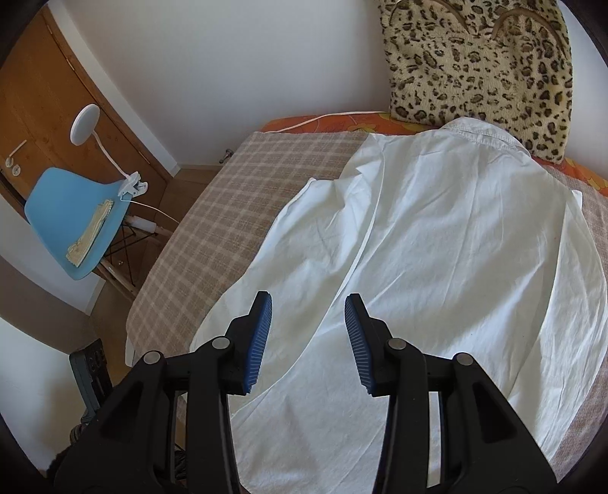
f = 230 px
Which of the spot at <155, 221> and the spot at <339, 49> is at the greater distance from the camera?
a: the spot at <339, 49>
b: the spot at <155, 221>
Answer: b
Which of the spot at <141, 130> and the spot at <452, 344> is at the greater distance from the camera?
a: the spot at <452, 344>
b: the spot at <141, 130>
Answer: b
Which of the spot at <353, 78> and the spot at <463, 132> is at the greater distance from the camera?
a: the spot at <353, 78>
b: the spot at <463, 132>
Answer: a
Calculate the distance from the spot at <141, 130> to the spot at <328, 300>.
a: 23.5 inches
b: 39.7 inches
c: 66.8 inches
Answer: c
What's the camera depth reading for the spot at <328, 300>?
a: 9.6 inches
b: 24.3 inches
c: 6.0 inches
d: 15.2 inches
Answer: a
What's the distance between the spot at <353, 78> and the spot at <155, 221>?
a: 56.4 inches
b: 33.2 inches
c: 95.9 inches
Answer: a
